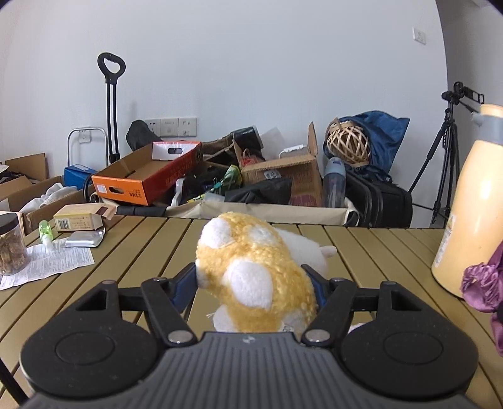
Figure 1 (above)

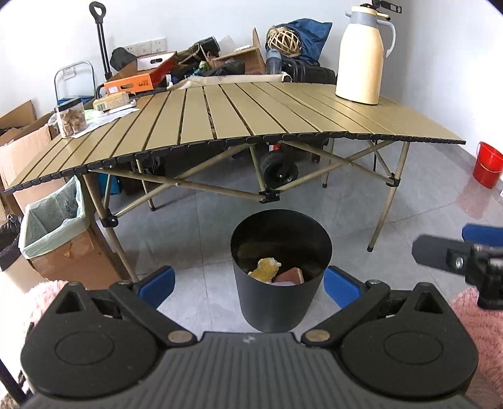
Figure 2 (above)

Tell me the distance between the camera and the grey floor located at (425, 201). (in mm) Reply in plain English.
From where the picture was taken, the grey floor located at (425, 201) is about 1029 mm away.

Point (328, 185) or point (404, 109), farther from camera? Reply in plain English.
Given point (328, 185) and point (404, 109), the farther one from the lens is point (328, 185).

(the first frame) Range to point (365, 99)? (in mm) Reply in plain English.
The range from the camera to point (365, 99) is 934 mm.

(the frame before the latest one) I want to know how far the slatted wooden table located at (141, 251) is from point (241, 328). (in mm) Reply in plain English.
The slatted wooden table located at (141, 251) and point (241, 328) sit about 348 mm from each other.

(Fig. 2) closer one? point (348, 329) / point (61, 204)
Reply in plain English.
Depth-wise, of point (348, 329) and point (61, 204), the nearer is point (348, 329).

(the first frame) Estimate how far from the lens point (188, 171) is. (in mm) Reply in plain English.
Seen from the camera, point (188, 171) lies at a depth of 745 mm.

